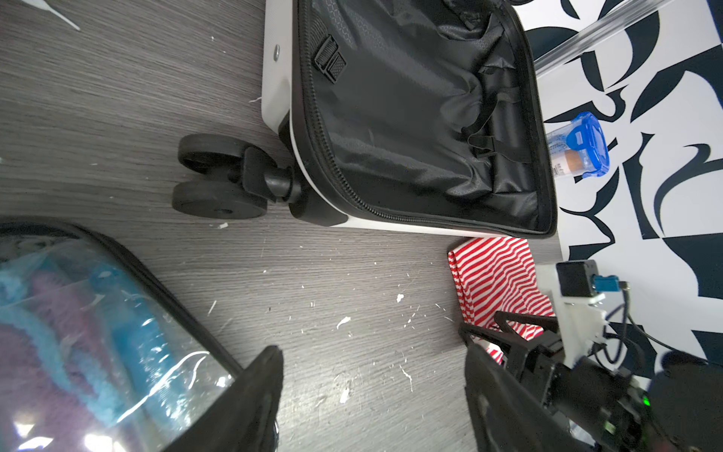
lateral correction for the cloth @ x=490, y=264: right
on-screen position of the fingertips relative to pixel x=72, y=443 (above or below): above
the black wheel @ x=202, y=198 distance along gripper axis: 8 cm
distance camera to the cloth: 38 cm
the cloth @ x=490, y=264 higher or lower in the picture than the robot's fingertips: higher
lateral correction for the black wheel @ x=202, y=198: left: 10 cm
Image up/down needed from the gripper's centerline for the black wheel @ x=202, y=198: up
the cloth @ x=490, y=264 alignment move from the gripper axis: right: 19 cm, then down: 14 cm
